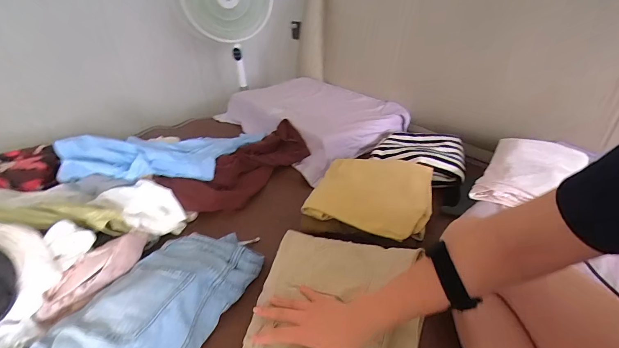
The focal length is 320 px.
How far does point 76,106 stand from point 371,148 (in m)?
1.712

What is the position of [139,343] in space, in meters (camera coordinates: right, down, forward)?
(-0.231, 0.231, 0.432)

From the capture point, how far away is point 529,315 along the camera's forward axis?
1.489ft

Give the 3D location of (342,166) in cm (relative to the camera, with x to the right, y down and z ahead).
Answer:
(7.7, -1.7, 74.6)

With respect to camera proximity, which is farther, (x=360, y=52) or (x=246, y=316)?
(x=360, y=52)

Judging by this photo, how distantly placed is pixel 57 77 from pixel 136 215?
4.784 ft

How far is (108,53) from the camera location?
5.071ft

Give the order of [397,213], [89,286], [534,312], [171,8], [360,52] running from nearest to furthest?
[534,312]
[89,286]
[397,213]
[360,52]
[171,8]

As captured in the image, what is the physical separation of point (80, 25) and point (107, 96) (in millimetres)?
421

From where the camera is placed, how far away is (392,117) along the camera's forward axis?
1.054 m

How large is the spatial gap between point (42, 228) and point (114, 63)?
1.287 m

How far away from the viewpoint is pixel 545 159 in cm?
66.0

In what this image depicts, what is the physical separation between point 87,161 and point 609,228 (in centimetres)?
91.2

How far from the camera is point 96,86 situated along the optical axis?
5.586ft

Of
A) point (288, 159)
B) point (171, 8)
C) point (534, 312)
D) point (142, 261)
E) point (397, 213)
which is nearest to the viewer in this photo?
point (534, 312)

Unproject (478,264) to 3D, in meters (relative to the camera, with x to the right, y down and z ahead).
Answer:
(0.166, 0.089, 0.312)

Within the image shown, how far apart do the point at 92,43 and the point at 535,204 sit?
1.845 m

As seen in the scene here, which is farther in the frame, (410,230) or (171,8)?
(171,8)

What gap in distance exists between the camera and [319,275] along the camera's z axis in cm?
54.4

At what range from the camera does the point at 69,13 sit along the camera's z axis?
139.4cm

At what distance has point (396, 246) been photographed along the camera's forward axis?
605 millimetres

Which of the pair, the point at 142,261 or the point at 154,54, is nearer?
the point at 142,261

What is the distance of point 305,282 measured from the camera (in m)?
0.525
